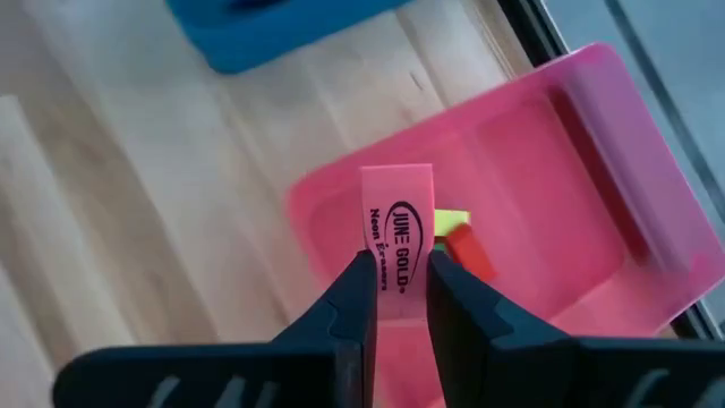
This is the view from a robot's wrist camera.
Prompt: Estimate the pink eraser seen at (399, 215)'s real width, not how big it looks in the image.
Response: ~2 cm

